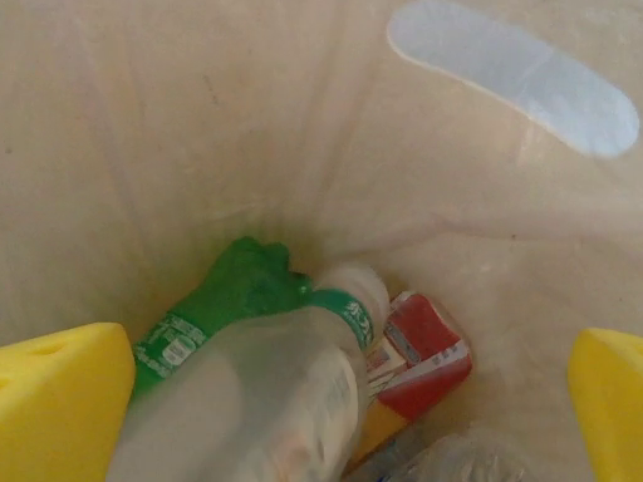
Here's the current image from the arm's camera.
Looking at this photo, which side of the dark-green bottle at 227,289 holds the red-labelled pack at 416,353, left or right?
Right.
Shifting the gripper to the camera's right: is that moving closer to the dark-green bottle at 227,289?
No.
